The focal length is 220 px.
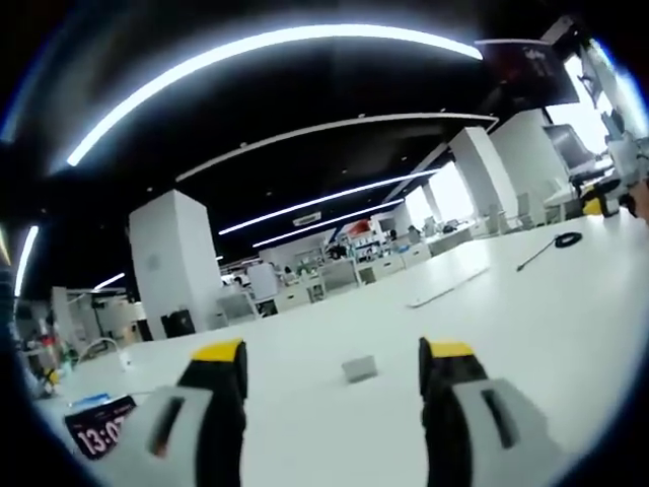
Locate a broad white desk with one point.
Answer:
(568,335)

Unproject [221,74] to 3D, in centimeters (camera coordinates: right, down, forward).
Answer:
(-104.7, -165.0, 141.1)

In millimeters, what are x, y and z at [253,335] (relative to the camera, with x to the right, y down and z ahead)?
(-287, 354, 726)

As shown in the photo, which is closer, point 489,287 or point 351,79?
point 489,287

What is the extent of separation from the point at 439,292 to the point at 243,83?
2.433 meters

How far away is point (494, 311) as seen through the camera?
26.9cm

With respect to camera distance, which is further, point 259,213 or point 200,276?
point 259,213

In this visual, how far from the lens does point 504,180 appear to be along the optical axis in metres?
3.289

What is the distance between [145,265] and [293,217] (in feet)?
10.910

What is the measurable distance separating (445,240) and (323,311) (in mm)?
2824

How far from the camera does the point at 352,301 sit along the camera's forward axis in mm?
820

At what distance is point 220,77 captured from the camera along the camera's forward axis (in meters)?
1.441

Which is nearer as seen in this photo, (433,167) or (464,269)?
(464,269)

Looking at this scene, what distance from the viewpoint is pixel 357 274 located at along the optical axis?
238.7 centimetres

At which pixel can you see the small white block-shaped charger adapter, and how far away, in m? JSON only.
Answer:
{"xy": [359, 368], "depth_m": 0.267}

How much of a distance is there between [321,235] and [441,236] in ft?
8.836

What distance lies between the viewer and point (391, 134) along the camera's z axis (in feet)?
11.336

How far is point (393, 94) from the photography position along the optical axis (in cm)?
243.0

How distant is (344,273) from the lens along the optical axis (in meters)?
2.390
